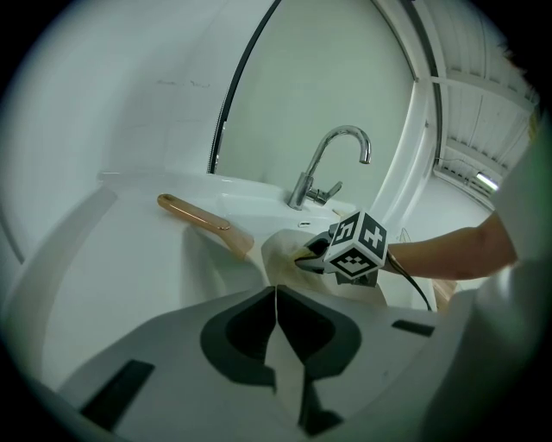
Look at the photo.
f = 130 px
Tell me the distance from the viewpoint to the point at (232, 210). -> ~26.1 cm
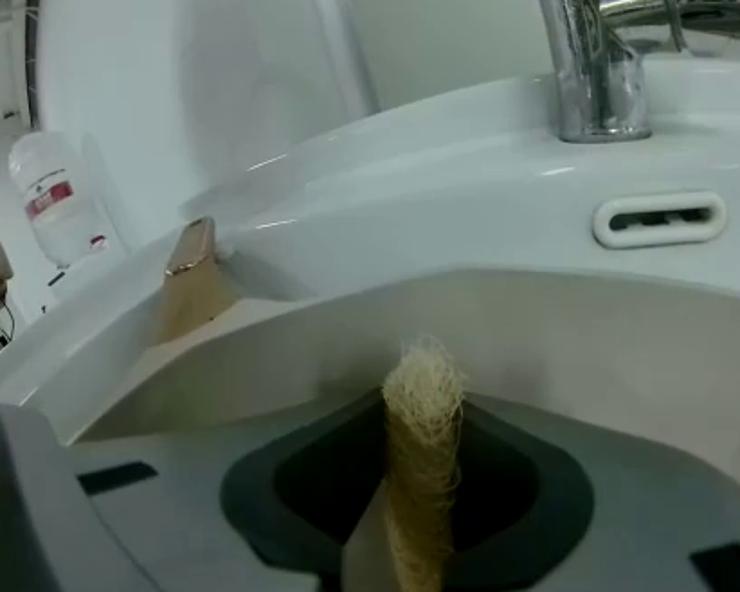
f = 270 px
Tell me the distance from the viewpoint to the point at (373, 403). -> ~9.9 cm
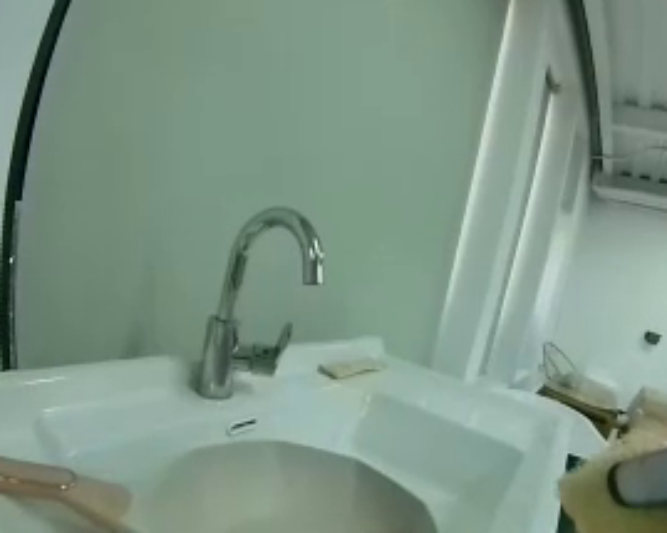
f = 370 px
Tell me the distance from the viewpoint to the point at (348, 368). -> ~74.5 cm
